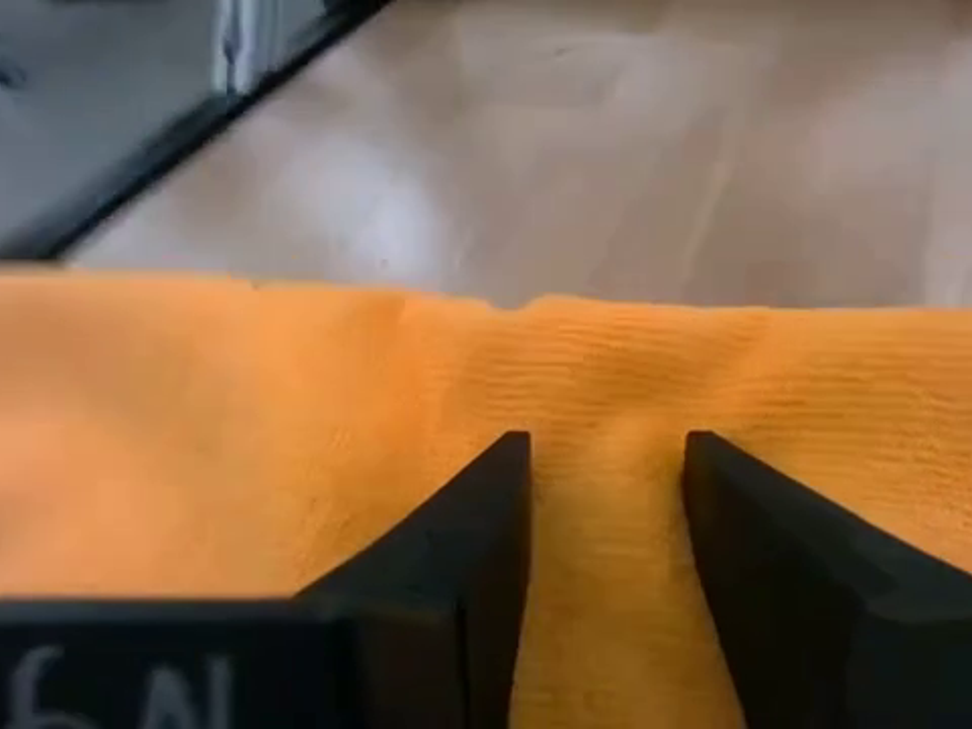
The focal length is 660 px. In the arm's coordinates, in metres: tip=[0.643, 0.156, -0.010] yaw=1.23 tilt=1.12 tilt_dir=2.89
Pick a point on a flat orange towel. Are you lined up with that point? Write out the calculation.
Flat orange towel: at (602, 408)
Where the gripper would land if lowered straight down: (618, 486)
Offset right in the picture: about -0.002 m
Offset up in the picture: about 0.014 m
Picture right, in the arm's axes = (cos(yaw), sin(yaw)) = (cos(1.23), sin(1.23)) = (0.334, 0.942)
Picture up, in the arm's axes = (-sin(yaw), cos(yaw)) = (-0.942, 0.334)
Move = offset right * picture right + offset up * picture up = -0.002 * (0.334, 0.942) + 0.014 * (-0.942, 0.334) = (-0.014, 0.003) m
Target = tip + move = (0.643, 0.156) + (-0.014, 0.003) = (0.629, 0.159) m
Length of the move = sqrt((-0.014)^2 + 0.003^2) = 0.014 m
Lined up (within 0.02 m)? 0.014 < 0.02, so yes
